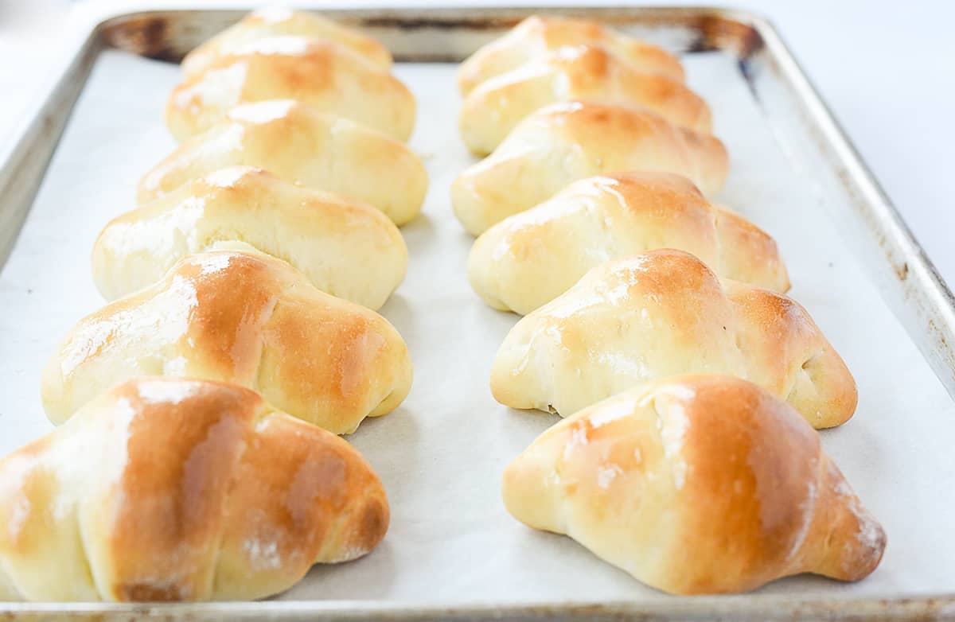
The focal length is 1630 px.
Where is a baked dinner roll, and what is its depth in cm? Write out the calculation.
Pixel: (695, 487)
Edges: (517, 459), (882, 527)
Apparent size = sqrt((882 - 517)**2 + (527 - 459)**2) = 371 px
True size ~ 9.5 cm
Depth = focal length * true size / apparent size = 1630 * 9.5 / 371 = 41.7 cm
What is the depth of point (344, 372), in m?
0.464
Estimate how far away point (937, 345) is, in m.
0.503
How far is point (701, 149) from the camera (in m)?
0.590
